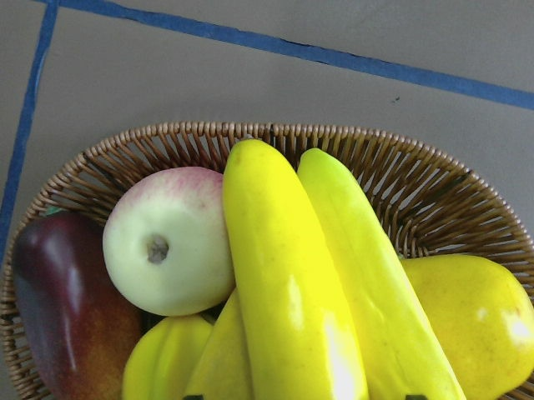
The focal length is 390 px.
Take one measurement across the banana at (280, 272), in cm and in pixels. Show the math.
Physical size ≈ 4.0 cm
Edge pixels: (236, 280), (333, 264)
Size in pixels = sqrt((333 - 236)^2 + (280 - 264)^2) = 98 px
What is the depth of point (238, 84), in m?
0.26
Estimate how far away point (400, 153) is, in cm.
21.4
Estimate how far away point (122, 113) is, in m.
0.26
